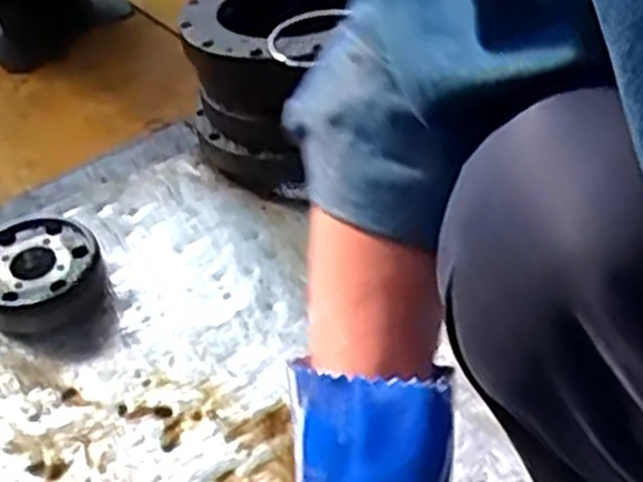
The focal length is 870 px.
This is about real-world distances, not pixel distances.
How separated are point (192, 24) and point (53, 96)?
24.1cm

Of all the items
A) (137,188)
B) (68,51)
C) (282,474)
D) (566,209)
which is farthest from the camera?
(68,51)

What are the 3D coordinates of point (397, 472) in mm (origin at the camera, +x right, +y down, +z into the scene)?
(29, 88, 331)

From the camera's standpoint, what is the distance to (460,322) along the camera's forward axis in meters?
0.32

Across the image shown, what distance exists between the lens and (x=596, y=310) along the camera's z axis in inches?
10.27

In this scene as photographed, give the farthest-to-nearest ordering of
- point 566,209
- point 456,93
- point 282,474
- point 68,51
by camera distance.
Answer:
point 68,51
point 282,474
point 456,93
point 566,209

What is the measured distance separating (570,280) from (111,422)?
1.824ft

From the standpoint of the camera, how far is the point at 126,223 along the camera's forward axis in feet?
2.83

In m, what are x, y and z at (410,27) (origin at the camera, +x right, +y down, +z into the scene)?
(0.035, -0.084, 0.343)

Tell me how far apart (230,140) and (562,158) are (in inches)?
23.83

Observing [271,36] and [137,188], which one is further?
[137,188]

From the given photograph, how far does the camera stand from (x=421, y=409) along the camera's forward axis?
333mm

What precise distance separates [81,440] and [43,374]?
7.9 centimetres

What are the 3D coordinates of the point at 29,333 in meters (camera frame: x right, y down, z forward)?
(-0.260, 0.083, 0.790)

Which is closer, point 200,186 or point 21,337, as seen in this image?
point 21,337

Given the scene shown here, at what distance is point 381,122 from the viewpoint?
1.225 feet

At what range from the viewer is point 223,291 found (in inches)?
32.60

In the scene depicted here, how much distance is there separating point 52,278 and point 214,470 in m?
0.23

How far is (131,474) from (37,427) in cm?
9.7

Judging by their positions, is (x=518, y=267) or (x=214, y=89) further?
(x=214, y=89)

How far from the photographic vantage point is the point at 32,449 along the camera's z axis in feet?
2.38

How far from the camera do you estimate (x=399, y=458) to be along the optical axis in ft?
1.08

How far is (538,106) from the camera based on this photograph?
303mm
